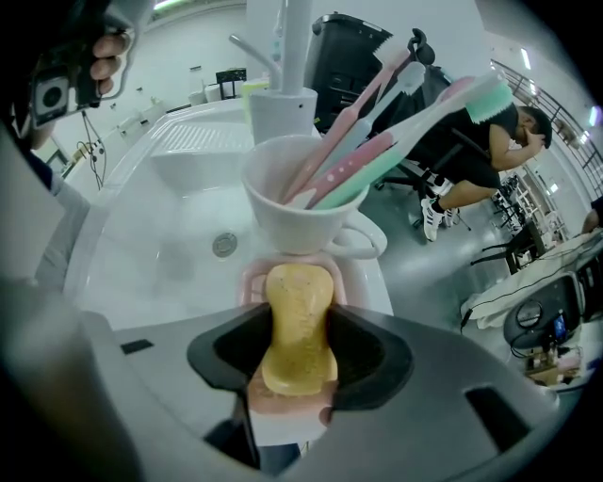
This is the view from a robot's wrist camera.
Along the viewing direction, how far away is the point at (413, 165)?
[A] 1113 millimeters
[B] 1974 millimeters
[A]
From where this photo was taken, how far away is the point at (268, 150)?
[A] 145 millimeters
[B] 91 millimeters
[B]
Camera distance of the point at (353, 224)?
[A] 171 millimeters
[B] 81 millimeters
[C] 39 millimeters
[B]
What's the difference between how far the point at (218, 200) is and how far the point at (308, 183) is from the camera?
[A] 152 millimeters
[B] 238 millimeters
[B]
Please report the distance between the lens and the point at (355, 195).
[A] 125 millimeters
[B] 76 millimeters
[B]
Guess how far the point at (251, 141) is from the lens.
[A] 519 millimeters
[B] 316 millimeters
[B]
